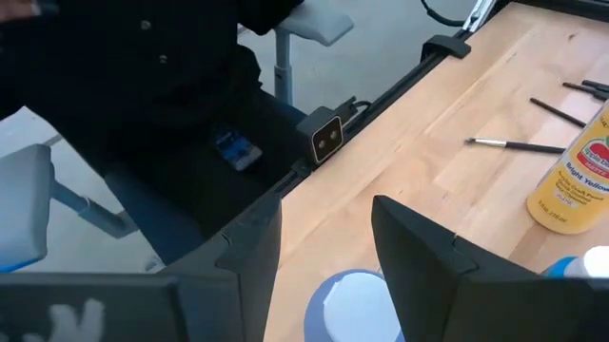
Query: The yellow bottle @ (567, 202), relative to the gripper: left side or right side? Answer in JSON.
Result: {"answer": "right"}
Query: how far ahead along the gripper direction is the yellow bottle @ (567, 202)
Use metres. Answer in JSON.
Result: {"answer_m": 0.119}
